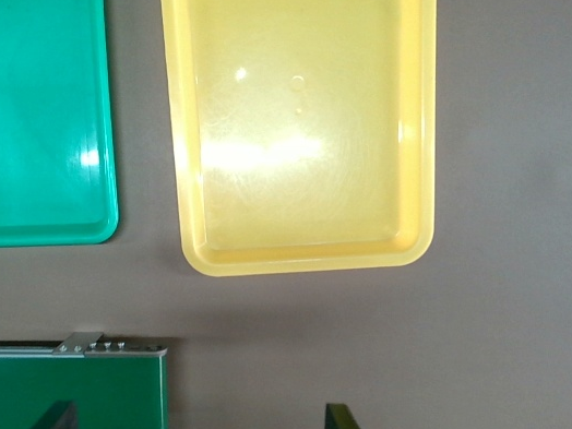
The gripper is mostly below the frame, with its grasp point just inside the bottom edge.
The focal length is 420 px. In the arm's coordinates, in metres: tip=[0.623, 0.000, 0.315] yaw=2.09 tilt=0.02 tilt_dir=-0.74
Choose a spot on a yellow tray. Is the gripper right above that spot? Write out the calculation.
Yellow tray: at (301, 95)
Where the gripper would land: (226, 279)
Error right in the picture ≈ 0.082 m
Error up in the picture ≈ 0.196 m
Picture right, in the arm's axes = (cos(yaw), sin(yaw)) = (cos(2.09), sin(2.09)) = (-0.496, 0.868)
Picture up, in the arm's axes = (-sin(yaw), cos(yaw)) = (-0.868, -0.496)
Move = error right * picture right + error up * picture up = 0.082 * (-0.496, 0.868) + 0.196 * (-0.868, -0.496) = (-0.211, -0.026) m
Target = tip + move = (0.623, 0.000) + (-0.211, -0.026) = (0.412, -0.026) m
Length of the move = sqrt((-0.211)^2 + (-0.026)^2) = 0.213 m
Lined up (within 0.02 m)? 0.213 >= 0.02, so no
